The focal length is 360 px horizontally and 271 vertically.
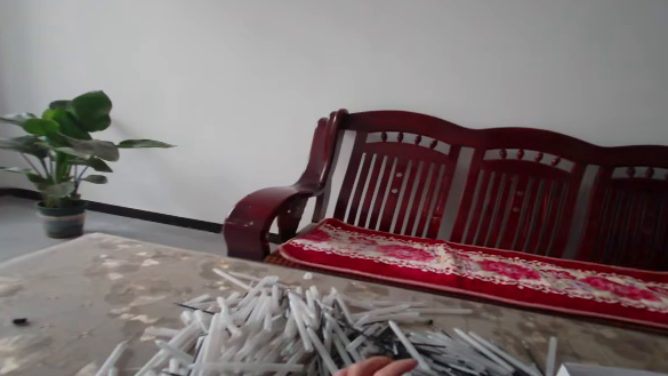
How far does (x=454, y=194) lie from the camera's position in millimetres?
1412

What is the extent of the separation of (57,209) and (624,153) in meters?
2.489

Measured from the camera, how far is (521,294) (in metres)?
0.920

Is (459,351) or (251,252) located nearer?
(459,351)

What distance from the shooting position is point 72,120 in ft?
5.915

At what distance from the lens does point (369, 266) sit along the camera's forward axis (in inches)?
40.28

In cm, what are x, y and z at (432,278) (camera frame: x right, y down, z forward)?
(28.1, 34.0, 97.4)

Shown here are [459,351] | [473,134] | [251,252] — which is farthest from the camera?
[473,134]

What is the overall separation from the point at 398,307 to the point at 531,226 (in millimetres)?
1013

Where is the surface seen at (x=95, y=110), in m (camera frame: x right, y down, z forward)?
(-0.960, -0.422, 1.658)

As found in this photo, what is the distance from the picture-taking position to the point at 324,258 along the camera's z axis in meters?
1.058

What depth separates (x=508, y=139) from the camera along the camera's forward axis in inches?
53.80

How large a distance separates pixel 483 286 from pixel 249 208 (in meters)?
0.723

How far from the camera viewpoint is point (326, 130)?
1468 mm

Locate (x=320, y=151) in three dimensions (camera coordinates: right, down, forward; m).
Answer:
(-0.042, -0.198, 1.514)

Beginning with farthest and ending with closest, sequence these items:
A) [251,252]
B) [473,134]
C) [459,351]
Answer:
[473,134] → [251,252] → [459,351]

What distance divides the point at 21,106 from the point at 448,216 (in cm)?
214.7

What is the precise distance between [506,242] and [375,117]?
2.829 feet

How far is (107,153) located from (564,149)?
184.8 cm

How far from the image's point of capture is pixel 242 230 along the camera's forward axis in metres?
1.032

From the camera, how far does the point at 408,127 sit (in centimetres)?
142.4

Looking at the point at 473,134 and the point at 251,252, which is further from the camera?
the point at 473,134
